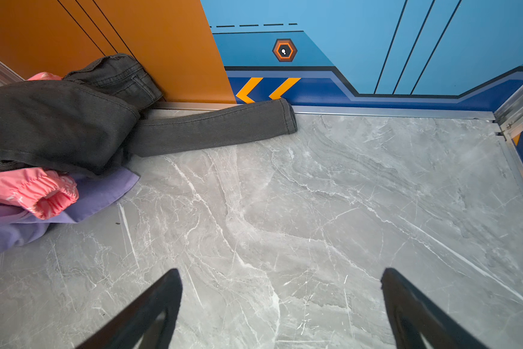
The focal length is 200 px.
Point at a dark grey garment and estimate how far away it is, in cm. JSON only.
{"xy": [249, 122], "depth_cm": 43.5}
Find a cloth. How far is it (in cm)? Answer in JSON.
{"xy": [57, 190], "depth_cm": 30.4}
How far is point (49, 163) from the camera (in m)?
0.300
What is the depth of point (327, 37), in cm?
35.5
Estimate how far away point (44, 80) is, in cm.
35.6
